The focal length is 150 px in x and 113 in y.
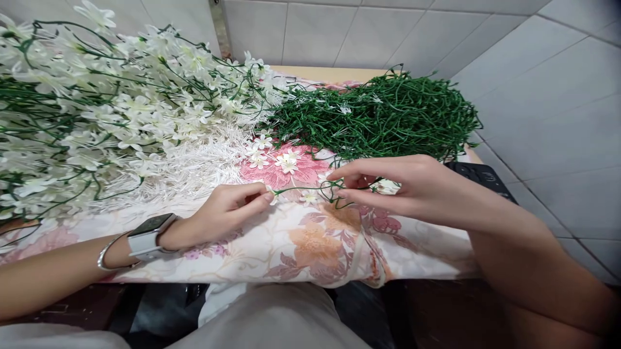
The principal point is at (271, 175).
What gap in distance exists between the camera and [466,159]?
0.923 feet

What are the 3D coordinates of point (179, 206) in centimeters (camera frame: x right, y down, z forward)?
(-13.0, 5.9, 21.5)

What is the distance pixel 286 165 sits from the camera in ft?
0.795

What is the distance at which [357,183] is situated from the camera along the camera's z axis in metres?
0.170

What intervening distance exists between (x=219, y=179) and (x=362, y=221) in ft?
0.718

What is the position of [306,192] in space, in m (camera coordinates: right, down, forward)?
(0.051, 0.035, 0.220)

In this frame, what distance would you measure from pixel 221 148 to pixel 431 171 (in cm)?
23.6

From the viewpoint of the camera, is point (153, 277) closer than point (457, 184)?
No

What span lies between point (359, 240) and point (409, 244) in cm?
7.1

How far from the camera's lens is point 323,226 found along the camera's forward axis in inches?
8.17

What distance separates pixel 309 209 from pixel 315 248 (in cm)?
6.3

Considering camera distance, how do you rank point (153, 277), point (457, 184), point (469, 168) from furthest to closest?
point (469, 168)
point (153, 277)
point (457, 184)

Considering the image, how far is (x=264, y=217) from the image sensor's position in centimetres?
21.0

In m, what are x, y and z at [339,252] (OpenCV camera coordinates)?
(0.085, 0.129, 0.191)

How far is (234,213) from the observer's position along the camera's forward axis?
0.149m

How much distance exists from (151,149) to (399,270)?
0.377 m

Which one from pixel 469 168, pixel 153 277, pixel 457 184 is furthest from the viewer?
pixel 469 168

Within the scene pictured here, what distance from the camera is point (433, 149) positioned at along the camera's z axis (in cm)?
23.7

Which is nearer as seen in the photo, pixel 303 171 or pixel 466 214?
pixel 466 214

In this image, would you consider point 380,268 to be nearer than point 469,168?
Yes

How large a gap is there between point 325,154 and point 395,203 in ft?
0.539

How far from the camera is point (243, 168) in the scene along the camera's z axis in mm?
249

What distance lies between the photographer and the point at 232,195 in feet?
0.504
